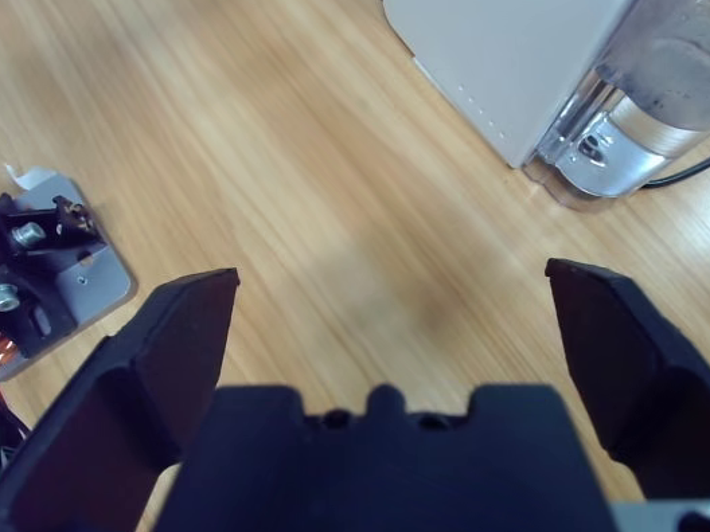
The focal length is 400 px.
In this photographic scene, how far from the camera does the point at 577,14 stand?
0.616ft

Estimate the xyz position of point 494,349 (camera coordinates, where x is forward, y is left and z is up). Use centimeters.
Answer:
(26.2, -9.5, -5.7)

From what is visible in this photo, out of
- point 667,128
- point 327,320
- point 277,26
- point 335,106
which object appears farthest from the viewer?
point 277,26

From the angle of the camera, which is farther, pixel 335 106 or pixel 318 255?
pixel 335 106

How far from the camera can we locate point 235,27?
0.351 m

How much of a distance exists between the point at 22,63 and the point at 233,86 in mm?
180

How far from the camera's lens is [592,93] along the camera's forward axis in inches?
8.38

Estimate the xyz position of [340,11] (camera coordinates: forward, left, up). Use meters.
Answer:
(0.353, 0.011, 0.215)

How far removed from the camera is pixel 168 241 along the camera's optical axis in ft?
0.971

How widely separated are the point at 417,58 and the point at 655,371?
0.319 meters

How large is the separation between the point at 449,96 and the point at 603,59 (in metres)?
0.133

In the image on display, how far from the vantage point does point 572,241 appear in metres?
0.284

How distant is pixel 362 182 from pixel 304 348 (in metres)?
0.130

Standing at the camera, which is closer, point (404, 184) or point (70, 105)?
point (404, 184)

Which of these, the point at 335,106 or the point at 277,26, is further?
the point at 277,26

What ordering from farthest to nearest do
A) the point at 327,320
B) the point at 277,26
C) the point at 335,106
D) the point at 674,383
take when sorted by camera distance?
the point at 277,26
the point at 335,106
the point at 327,320
the point at 674,383

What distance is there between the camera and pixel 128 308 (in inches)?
11.10

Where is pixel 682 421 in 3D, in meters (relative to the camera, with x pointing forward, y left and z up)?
(0.067, -0.060, -0.028)

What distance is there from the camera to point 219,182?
30.8 cm

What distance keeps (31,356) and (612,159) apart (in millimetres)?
382

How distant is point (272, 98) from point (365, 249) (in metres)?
0.145

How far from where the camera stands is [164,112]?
32.8cm

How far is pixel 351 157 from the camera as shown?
0.311 m
